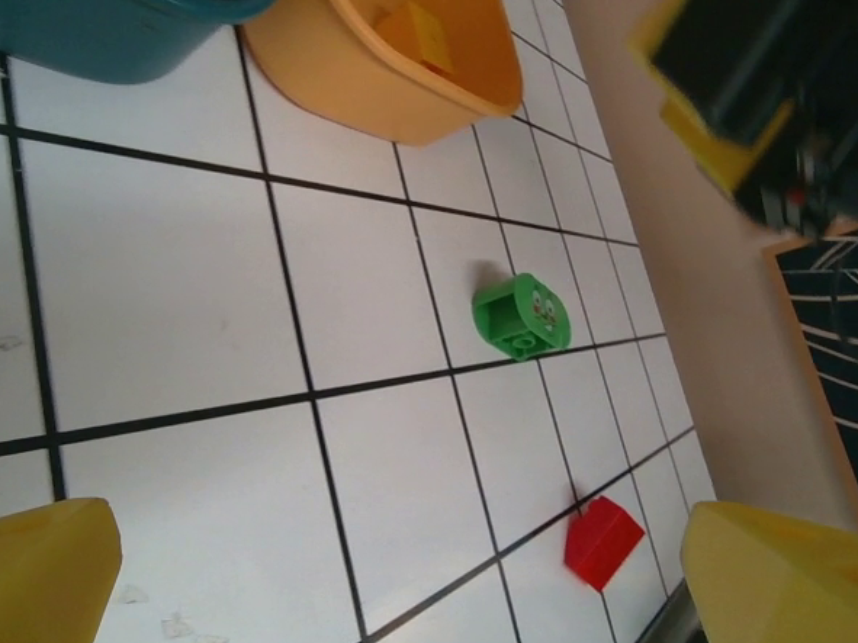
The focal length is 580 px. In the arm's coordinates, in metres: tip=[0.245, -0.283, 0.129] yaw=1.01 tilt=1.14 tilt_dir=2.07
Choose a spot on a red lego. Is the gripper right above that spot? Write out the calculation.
Red lego: at (603, 537)
Spot straight below the gripper: (100, 556)
Gap right in the picture ≈ 0.279 m
Gap up in the picture ≈ 0.022 m
Picture right, in the arm's axes = (cos(yaw), sin(yaw)) = (cos(1.01), sin(1.01)) = (0.532, 0.847)
Picture up, in the arm's axes = (-sin(yaw), cos(yaw)) = (-0.847, 0.532)
Move = gap right × picture right + gap up × picture up = 0.279 × (0.532, 0.847) + 0.022 × (-0.847, 0.532) = (0.130, 0.248) m
New position = tip + move = (0.245, -0.283) + (0.130, 0.248) = (0.375, -0.035) m
Distance to move = √(0.130² + 0.248²) = 0.280 m
Lined up (within 0.02 m)? 0.280 ≥ 0.02, so no
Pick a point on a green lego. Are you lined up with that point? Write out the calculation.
Green lego: at (519, 317)
Spot straight below the gripper: (100, 556)
Gap right in the picture ≈ 0.195 m
Gap up in the picture ≈ 0.138 m
Picture right, in the arm's axes = (cos(yaw), sin(yaw)) = (cos(1.01), sin(1.01)) = (0.532, 0.847)
Picture up, in the arm's axes = (-sin(yaw), cos(yaw)) = (-0.847, 0.532)
Move = gap right × picture right + gap up × picture up = 0.195 × (0.532, 0.847) + 0.138 × (-0.847, 0.532) = (-0.013, 0.239) m
New position = tip + move = (0.245, -0.283) + (-0.013, 0.239) = (0.232, -0.044) m
Distance to move = √((-0.013)² + 0.239²) = 0.239 m
Lined up (within 0.02 m)? 0.239 ≥ 0.02, so no
